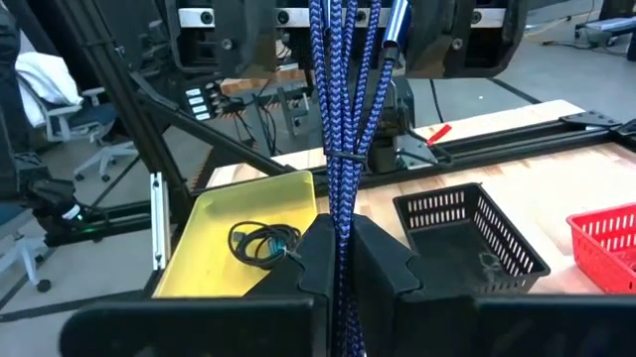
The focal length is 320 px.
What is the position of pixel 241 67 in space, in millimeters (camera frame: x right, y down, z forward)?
(-35, -51, 152)

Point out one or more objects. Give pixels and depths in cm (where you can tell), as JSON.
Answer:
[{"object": "blue braided cable", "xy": [336, 109]}, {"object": "black basket", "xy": [472, 239], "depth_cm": 40.2}, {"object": "thin tie", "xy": [343, 161]}]

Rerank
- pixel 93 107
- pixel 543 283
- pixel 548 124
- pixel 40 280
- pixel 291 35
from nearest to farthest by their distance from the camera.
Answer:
1. pixel 291 35
2. pixel 543 283
3. pixel 548 124
4. pixel 40 280
5. pixel 93 107

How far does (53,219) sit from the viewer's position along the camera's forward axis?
1.878 feet

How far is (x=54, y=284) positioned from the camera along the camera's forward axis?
184.0cm

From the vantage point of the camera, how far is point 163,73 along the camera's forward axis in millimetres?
1445

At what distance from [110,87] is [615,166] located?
72.4cm

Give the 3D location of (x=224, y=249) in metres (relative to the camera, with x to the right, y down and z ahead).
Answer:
(-0.139, 0.111, 0.489)

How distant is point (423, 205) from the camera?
427mm

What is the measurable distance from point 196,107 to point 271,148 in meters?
0.416

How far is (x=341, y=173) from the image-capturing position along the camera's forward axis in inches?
3.96

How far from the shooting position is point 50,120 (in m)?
2.714

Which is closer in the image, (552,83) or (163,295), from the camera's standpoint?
(163,295)

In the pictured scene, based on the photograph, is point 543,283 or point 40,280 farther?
point 40,280

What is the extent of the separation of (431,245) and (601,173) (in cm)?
28.0

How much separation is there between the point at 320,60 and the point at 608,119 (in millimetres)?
638

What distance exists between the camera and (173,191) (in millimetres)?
534

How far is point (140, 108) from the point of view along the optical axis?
1.522ft
